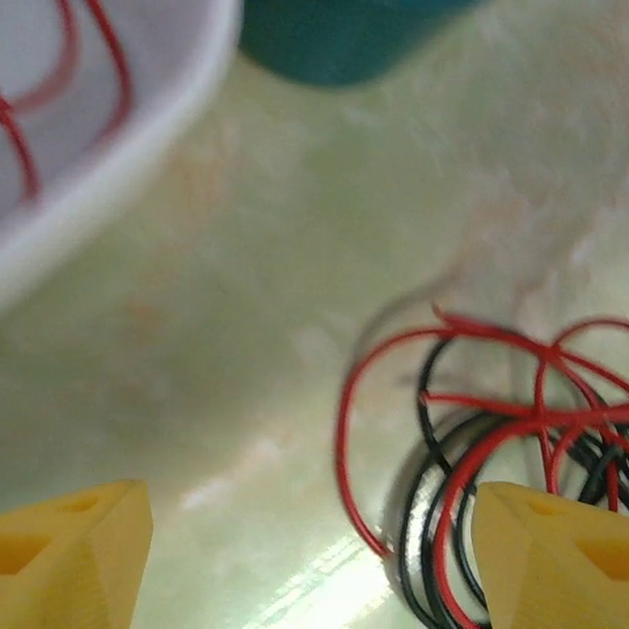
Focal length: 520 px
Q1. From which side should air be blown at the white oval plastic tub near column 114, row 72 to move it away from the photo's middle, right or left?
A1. Right

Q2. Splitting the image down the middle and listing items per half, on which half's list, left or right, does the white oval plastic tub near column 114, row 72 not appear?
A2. Right

